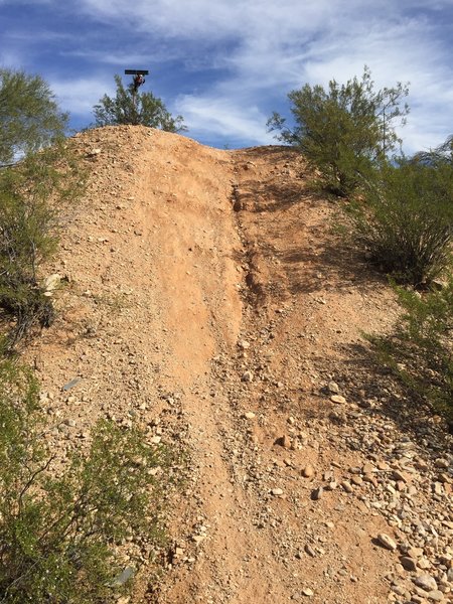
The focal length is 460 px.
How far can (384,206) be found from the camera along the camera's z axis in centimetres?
786

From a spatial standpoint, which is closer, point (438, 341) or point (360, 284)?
point (438, 341)

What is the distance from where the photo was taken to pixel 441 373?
5355 mm

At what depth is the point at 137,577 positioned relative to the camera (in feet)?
12.2

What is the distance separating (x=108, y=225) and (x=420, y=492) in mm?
6445

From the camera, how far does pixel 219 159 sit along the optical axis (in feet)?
40.7

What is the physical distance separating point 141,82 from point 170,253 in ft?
23.6

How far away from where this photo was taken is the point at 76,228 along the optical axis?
8078 millimetres

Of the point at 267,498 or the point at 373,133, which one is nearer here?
the point at 267,498

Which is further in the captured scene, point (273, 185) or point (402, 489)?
point (273, 185)

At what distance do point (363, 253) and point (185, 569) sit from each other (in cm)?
627

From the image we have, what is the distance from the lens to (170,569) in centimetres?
379

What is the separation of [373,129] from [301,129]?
7.89 ft

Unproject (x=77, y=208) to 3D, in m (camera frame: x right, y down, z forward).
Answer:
(-2.77, -1.72, 8.57)

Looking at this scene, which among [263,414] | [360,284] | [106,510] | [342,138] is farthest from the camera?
[342,138]

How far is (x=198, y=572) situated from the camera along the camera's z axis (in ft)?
12.2

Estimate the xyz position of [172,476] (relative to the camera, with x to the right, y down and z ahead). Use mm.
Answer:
(-511, 1657, 4391)

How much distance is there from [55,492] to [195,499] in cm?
139

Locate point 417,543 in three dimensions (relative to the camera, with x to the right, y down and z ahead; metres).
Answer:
(1.59, 2.01, 3.85)

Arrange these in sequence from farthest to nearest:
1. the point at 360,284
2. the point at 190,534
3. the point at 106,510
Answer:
the point at 360,284 > the point at 190,534 > the point at 106,510

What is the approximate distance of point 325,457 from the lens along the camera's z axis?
4766 millimetres

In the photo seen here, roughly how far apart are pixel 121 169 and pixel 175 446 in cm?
697

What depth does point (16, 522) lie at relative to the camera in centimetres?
287
